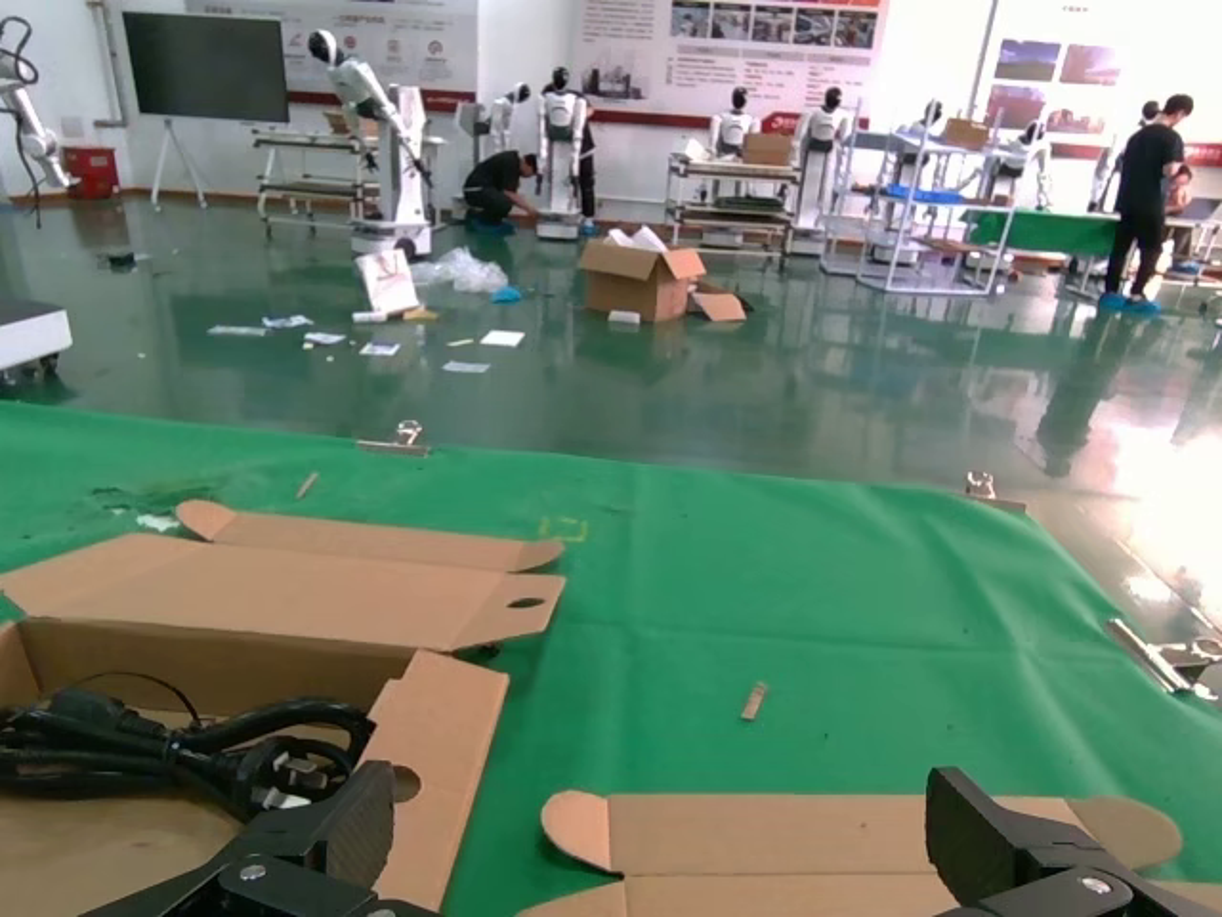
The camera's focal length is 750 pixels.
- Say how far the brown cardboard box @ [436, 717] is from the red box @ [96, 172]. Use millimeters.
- About 7347mm.
